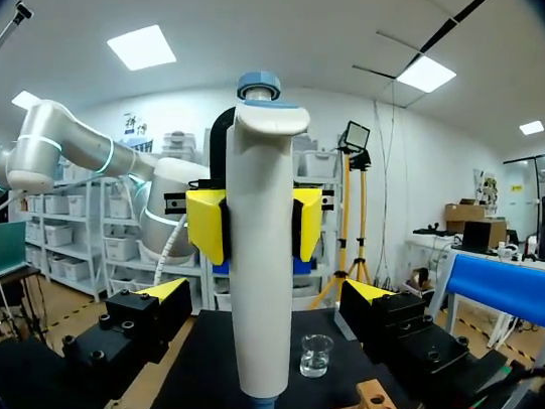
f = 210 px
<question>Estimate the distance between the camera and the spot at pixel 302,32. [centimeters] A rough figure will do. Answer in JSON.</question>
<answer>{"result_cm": 143}</answer>
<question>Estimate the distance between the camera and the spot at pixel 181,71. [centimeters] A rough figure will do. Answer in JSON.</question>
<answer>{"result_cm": 193}</answer>
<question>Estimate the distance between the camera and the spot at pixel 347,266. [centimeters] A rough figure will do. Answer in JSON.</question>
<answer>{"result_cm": 233}</answer>
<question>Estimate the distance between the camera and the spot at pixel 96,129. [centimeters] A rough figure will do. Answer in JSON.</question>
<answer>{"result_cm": 215}</answer>
